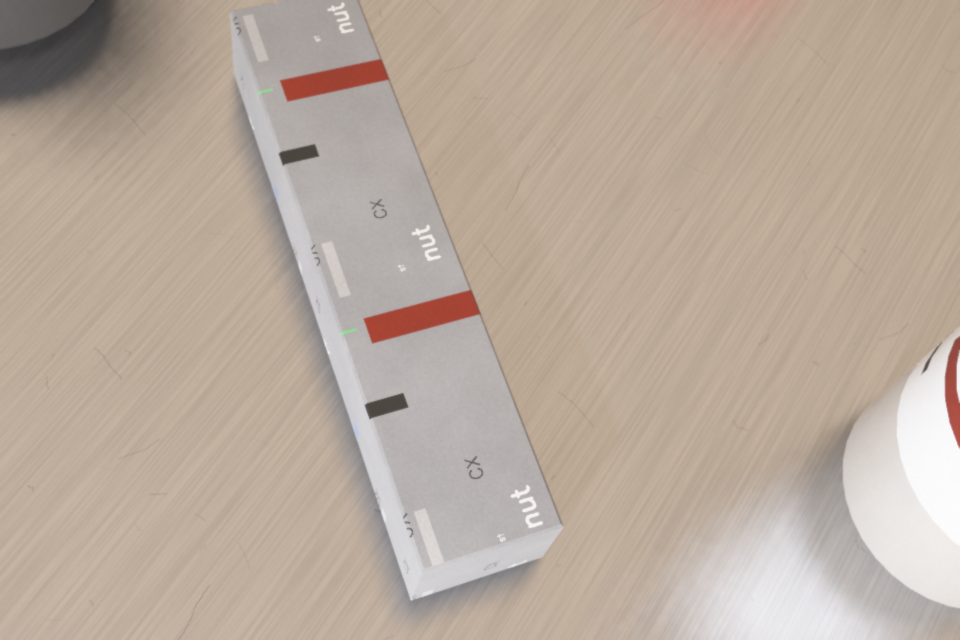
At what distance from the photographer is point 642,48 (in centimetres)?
46.1

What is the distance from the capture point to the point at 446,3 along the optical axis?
458 mm

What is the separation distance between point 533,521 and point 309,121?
0.461ft

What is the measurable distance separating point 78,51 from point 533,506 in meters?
0.222

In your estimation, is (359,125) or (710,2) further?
(710,2)

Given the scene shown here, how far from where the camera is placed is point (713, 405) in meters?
0.405

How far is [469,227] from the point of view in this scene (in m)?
0.420

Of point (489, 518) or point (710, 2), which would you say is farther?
point (710, 2)

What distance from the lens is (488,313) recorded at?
40.8cm

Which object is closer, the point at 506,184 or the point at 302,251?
the point at 302,251

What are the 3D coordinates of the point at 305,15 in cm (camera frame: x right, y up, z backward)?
(-5.6, 9.7, -40.4)

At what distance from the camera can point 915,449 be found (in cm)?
35.3

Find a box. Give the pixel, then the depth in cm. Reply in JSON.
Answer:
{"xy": [391, 298], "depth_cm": 36.6}

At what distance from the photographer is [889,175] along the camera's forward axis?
452 mm

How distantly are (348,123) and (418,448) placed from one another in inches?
4.21

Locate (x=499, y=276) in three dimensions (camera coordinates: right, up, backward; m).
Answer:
(0.006, 0.014, -0.414)

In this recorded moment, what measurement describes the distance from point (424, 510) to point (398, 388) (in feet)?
0.118

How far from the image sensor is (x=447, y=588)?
1.206 feet
